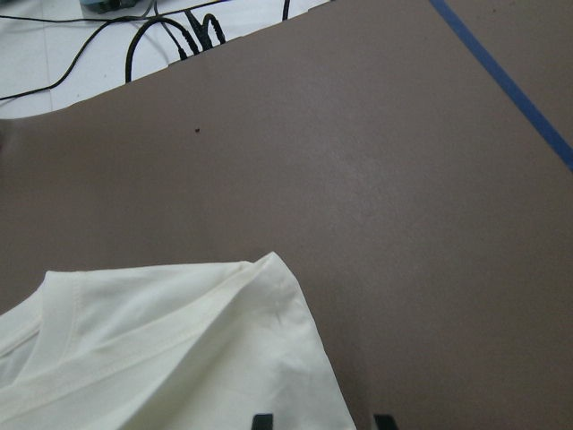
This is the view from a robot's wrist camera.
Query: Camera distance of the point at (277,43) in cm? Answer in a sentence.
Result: The distance from the camera to the point at (277,43) is 34.7 cm.
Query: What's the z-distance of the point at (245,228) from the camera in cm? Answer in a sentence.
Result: From the viewpoint of this photo, the point at (245,228) is 27.2 cm away.
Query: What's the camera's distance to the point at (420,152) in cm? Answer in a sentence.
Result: The estimated depth of the point at (420,152) from the camera is 27.7 cm.
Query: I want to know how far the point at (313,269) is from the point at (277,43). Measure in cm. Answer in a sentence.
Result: A straight line from the point at (313,269) to the point at (277,43) would be 20.2 cm long.
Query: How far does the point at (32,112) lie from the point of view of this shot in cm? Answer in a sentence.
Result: The z-distance from the camera to the point at (32,112) is 50.8 cm.
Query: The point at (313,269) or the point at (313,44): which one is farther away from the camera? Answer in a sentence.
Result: Between the point at (313,269) and the point at (313,44), the greater distance from the camera belongs to the point at (313,44).
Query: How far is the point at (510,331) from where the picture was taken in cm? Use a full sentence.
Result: The distance from the camera to the point at (510,331) comes out to 21.7 cm.
